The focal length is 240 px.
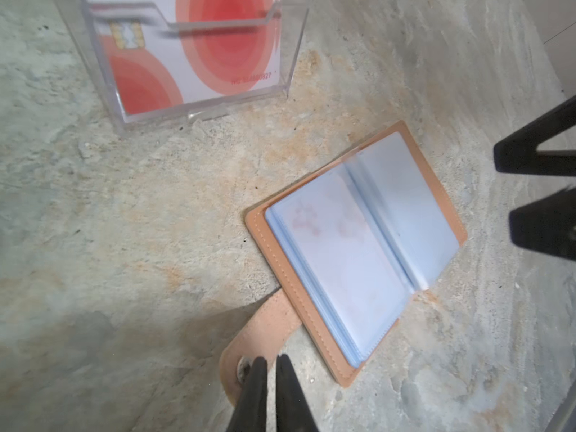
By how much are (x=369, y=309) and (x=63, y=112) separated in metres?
0.172

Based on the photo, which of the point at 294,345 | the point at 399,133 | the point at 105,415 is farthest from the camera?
the point at 399,133

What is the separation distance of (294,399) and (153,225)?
0.084 meters

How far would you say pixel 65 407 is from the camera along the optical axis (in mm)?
75

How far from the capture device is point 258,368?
81 mm

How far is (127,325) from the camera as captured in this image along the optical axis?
0.292ft

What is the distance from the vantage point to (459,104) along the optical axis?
10.47 inches

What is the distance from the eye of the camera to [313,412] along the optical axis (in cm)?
6.4

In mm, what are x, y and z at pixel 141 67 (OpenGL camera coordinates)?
(-62, 58, -100)

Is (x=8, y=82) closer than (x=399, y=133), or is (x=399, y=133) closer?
(x=8, y=82)

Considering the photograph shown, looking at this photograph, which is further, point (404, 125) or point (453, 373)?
point (404, 125)

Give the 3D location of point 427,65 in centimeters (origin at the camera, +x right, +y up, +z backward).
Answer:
(13.6, 13.8, -25.4)

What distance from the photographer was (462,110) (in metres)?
0.266

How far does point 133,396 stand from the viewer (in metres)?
0.084

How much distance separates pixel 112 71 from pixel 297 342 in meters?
0.138

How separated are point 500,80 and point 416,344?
0.351 m

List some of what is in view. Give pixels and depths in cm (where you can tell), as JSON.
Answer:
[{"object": "clear box", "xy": [207, 111]}, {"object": "card holder", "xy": [359, 243], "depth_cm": 14.5}, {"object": "red-circled card", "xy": [228, 48], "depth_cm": 12.0}]

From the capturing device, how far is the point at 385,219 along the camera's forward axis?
15.6 cm
